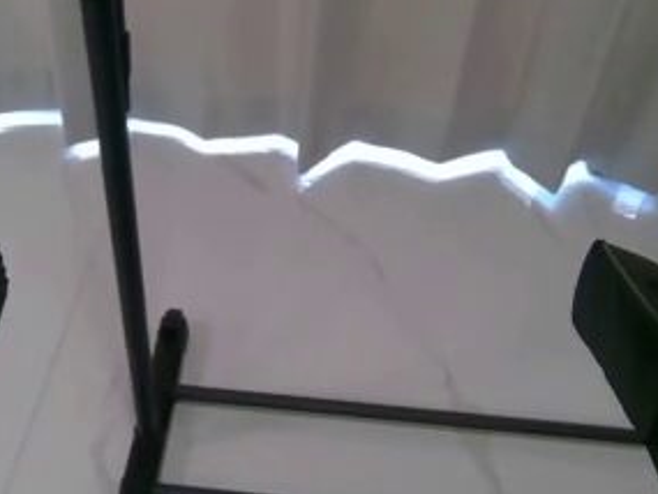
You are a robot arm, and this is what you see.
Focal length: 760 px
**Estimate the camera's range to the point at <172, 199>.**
about 124.0 cm

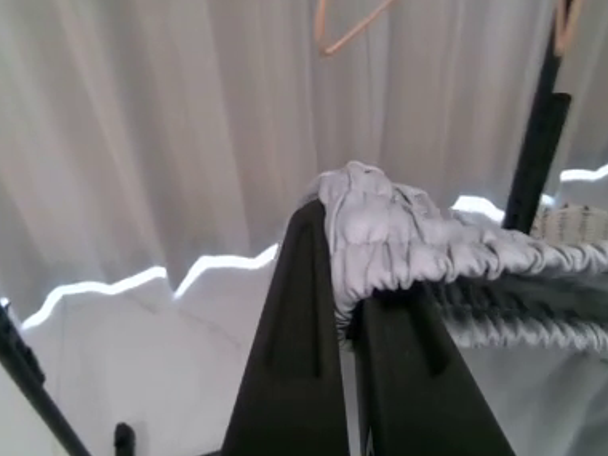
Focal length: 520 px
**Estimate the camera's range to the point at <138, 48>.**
about 109.9 cm

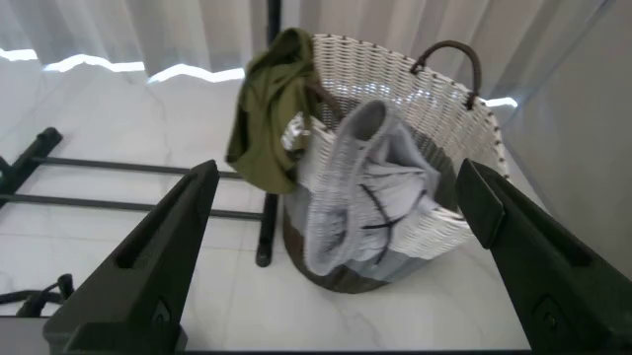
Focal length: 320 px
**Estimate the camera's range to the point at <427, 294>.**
about 78.8 cm

